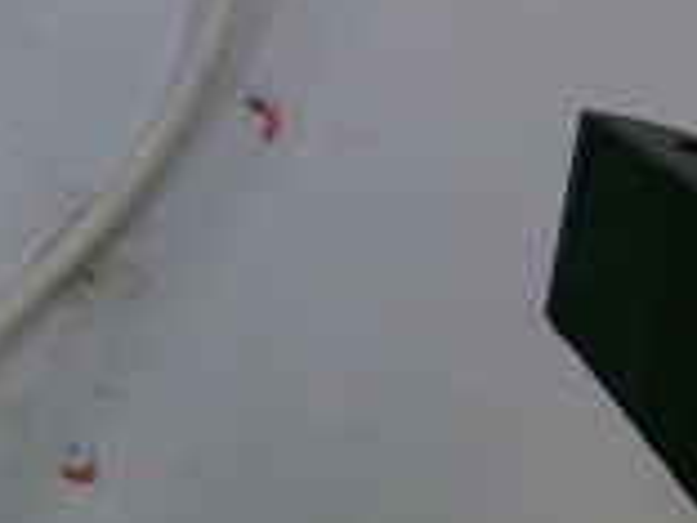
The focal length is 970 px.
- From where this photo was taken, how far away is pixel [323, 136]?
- Approximately 0.23m.
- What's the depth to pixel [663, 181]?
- It's about 0.10m away.
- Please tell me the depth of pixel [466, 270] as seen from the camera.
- Depth: 0.24m.
